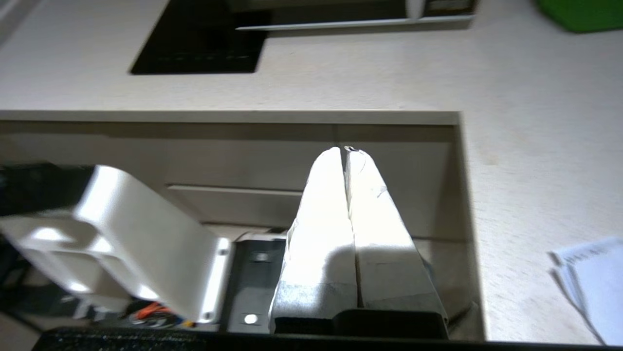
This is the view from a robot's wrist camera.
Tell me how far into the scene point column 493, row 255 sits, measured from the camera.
Its depth is about 0.408 meters.

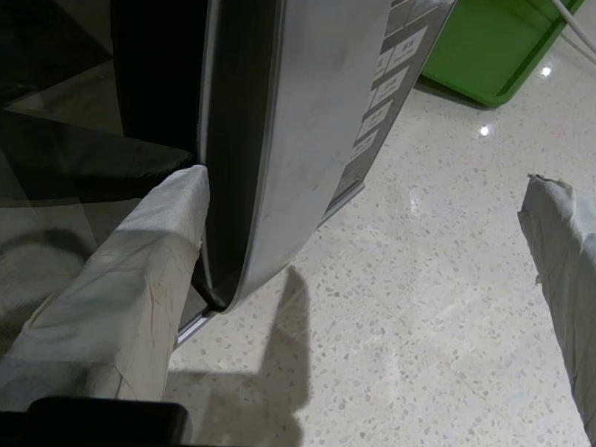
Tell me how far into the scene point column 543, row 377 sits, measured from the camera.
Its depth is about 0.271 meters.

